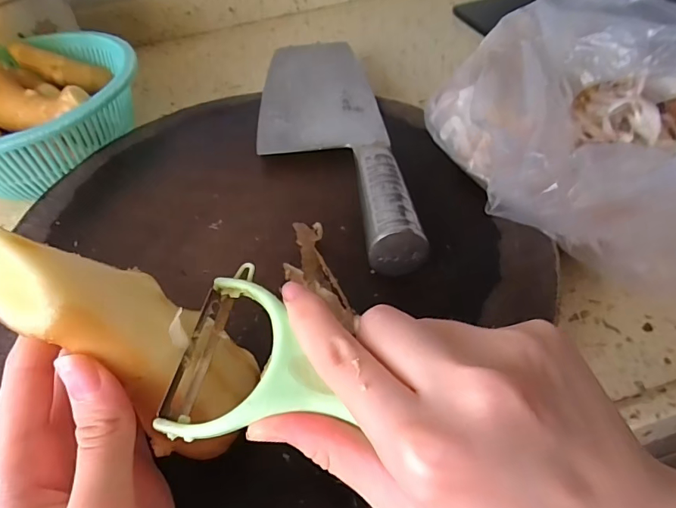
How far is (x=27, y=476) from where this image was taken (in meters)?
0.13

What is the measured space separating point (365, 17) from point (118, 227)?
0.45 meters

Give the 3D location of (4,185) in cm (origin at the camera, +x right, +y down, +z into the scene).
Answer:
(-25.6, -5.3, 33.5)

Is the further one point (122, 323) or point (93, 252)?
point (93, 252)

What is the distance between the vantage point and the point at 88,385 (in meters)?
0.14

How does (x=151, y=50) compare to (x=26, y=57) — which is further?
(x=151, y=50)

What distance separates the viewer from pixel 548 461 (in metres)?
0.12

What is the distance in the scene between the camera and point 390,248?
0.761 feet

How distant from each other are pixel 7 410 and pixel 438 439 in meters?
0.13

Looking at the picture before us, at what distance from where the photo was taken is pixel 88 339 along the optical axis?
139mm

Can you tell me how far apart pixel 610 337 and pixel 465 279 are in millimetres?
98

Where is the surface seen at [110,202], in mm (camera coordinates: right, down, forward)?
(-158, -35, 305)

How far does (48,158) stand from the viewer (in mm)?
327

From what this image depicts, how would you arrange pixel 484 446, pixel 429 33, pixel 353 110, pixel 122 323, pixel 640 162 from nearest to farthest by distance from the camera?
pixel 484 446, pixel 122 323, pixel 640 162, pixel 353 110, pixel 429 33

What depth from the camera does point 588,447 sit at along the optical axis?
0.12m

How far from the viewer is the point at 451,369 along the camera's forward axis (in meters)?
0.12

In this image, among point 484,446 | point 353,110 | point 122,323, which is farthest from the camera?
point 353,110

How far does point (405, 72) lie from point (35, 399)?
459 millimetres

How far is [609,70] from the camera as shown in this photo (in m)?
0.26

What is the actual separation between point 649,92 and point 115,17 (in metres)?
0.56

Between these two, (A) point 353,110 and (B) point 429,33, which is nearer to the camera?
(A) point 353,110

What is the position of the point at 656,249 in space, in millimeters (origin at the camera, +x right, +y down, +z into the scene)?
(167, -2, 247)

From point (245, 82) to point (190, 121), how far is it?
0.15 m
